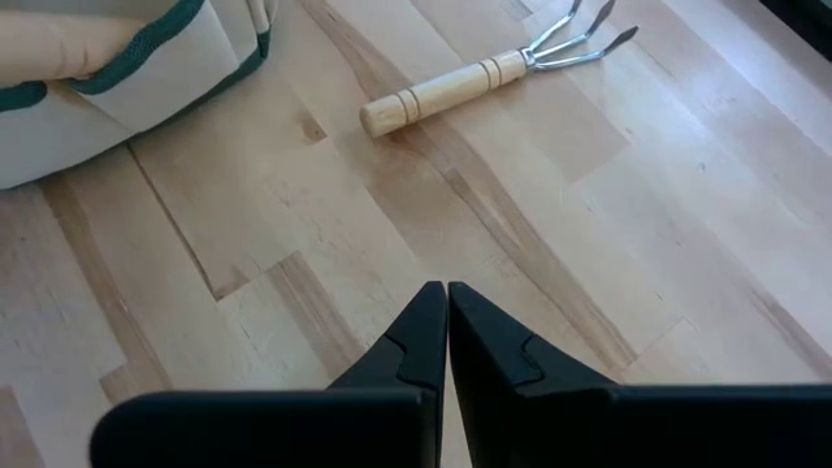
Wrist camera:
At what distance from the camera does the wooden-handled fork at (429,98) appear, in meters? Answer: ~0.206 meters
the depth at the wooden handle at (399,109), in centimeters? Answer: ~20.2 centimeters
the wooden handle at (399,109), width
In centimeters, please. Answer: ~1.5 centimeters
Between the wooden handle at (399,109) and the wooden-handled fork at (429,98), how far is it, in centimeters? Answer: ~1.7 centimeters
